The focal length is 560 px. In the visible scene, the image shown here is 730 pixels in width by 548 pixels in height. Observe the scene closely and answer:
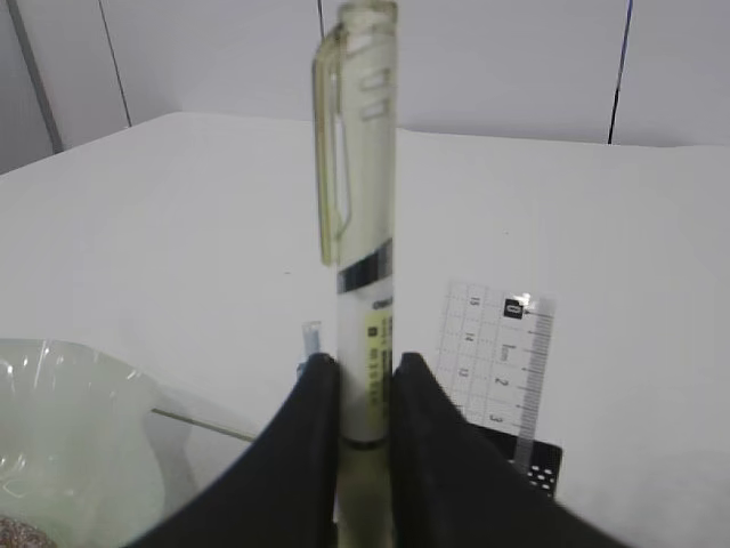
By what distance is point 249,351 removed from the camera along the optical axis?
0.363 meters

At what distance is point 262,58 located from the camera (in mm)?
860

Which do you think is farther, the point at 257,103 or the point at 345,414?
the point at 257,103

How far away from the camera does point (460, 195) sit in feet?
1.879

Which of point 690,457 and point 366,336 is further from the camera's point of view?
point 690,457

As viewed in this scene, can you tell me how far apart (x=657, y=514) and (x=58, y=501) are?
0.269m

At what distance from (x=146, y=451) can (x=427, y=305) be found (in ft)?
0.730

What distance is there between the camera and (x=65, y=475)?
0.269 meters

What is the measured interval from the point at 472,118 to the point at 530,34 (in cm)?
12.6

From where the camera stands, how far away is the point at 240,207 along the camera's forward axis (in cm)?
57.6

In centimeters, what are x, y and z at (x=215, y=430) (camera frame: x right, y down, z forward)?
(-8.2, 9.7, 30.4)

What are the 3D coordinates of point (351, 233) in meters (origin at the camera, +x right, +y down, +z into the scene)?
(-0.003, -0.004, 0.105)

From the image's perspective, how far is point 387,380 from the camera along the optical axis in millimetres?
110

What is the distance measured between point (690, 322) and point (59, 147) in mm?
1167

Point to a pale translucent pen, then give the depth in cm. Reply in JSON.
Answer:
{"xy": [363, 247], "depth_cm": 10.5}

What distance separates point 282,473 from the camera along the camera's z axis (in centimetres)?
7.5

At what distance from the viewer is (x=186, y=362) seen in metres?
0.356

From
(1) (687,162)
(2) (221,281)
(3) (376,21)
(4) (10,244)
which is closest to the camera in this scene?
(3) (376,21)
